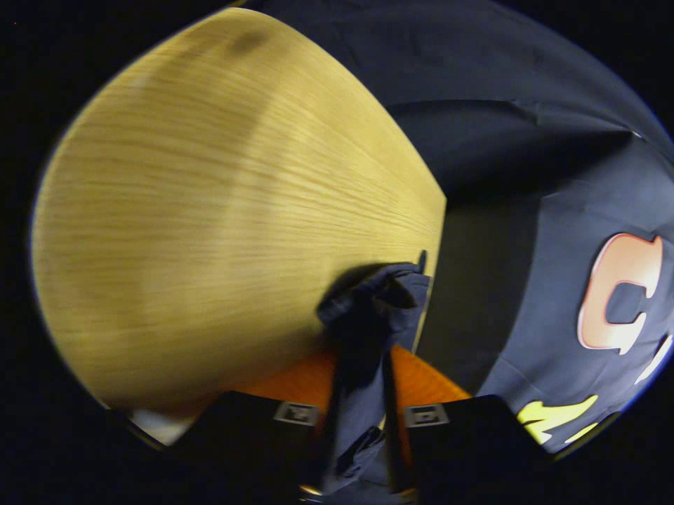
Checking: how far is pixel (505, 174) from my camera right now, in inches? 14
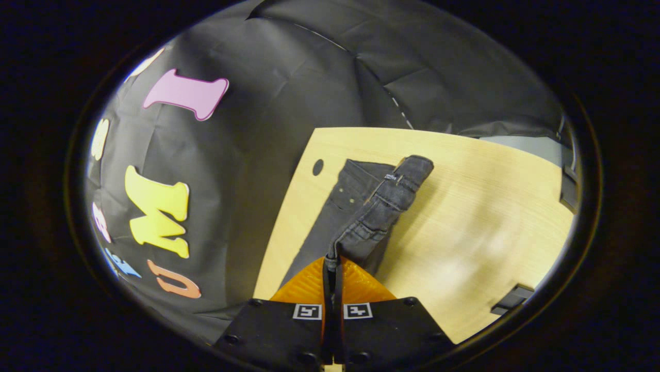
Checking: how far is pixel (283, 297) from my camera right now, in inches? 3
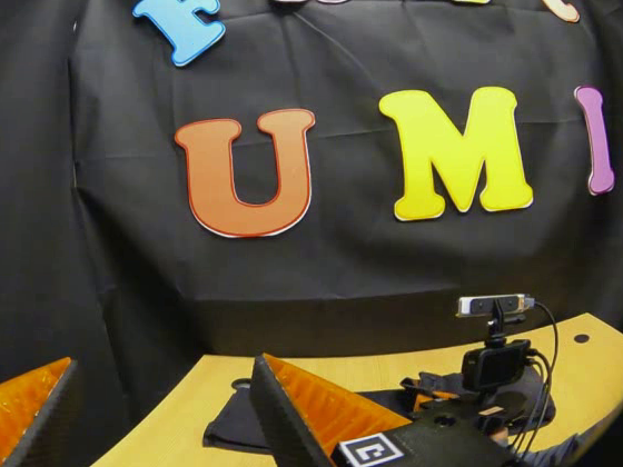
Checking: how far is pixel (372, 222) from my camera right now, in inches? 31
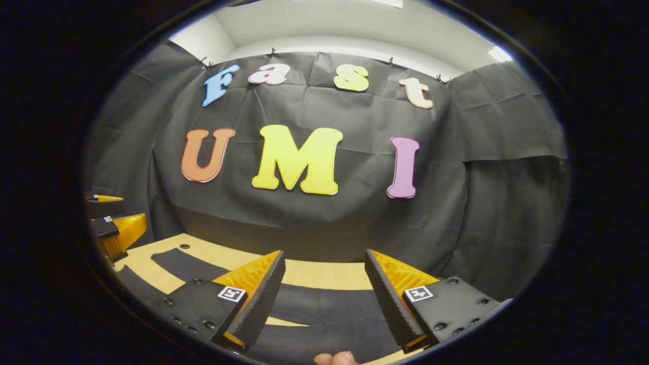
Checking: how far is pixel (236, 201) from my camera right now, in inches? 26
